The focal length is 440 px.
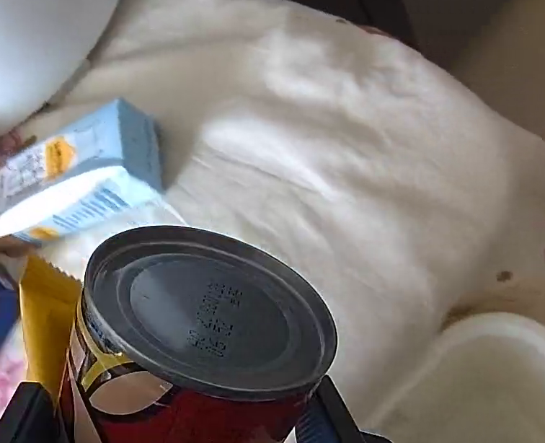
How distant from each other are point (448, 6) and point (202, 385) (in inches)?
18.24

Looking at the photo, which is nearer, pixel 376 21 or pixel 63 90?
pixel 63 90

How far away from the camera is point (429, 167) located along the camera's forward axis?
20.3 cm

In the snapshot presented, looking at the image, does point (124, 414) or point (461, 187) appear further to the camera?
point (461, 187)

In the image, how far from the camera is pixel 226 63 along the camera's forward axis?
271 mm

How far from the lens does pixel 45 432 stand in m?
0.090

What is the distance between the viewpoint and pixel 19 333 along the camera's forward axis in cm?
26.3

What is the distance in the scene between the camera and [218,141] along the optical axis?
0.835 feet

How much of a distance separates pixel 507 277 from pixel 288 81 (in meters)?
0.140

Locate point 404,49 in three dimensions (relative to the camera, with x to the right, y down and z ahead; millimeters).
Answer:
(66, -82, 230)

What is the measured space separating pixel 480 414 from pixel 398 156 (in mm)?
128

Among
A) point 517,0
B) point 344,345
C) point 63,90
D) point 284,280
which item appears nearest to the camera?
point 284,280

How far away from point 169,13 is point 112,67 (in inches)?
2.06

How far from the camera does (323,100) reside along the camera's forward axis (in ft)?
0.772

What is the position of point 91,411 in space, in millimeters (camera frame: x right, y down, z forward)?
(-31, 34, 81)

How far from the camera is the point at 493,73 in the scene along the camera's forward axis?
0.512 meters

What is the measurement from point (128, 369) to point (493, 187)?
0.537 feet

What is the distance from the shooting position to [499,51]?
51.4 centimetres

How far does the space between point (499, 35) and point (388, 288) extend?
0.457 m

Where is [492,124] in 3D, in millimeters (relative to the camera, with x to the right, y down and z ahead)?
(94, -41, 199)

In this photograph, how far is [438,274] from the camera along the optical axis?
18.8cm

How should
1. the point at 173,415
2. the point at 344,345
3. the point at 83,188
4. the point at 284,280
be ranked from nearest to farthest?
the point at 173,415 → the point at 284,280 → the point at 344,345 → the point at 83,188

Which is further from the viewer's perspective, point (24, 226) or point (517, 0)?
point (517, 0)
